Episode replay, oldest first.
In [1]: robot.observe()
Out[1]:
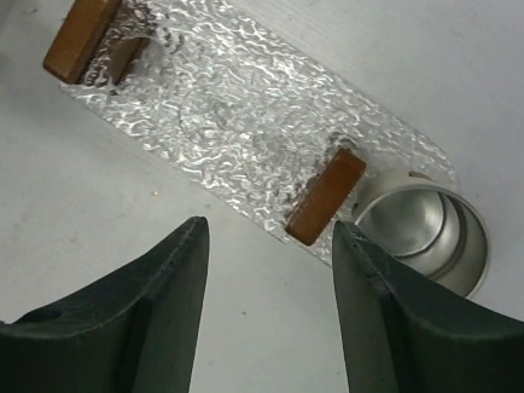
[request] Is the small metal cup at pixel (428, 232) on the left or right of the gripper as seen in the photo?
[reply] right
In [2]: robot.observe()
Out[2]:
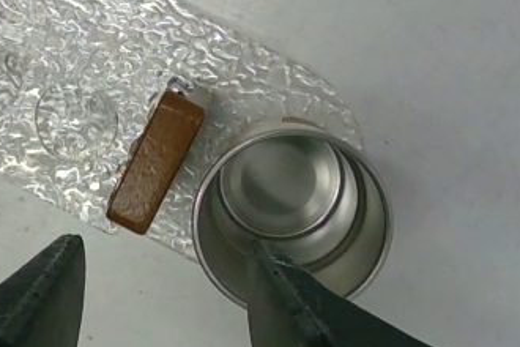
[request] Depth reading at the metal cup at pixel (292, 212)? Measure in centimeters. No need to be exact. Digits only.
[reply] 33
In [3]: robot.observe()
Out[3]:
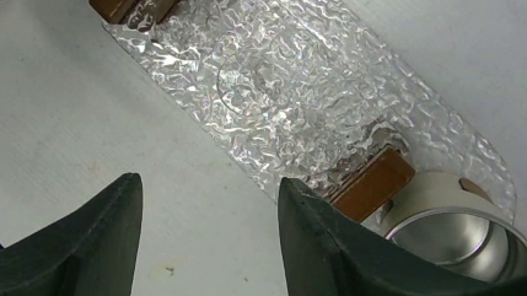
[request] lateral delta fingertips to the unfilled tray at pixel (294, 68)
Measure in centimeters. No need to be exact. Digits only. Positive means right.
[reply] 5
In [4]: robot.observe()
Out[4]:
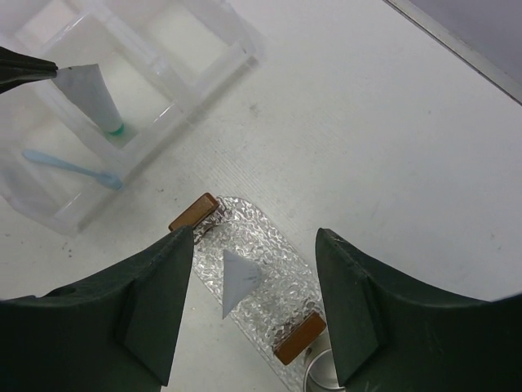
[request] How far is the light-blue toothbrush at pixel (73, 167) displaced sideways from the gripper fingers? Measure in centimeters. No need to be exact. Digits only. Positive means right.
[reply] -26
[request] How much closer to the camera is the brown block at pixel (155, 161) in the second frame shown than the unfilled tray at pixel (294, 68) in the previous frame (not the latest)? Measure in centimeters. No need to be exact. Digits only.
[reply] 7
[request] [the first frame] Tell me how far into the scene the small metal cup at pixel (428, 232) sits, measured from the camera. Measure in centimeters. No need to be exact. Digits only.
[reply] 34
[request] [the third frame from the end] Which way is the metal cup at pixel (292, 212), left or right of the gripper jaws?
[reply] right
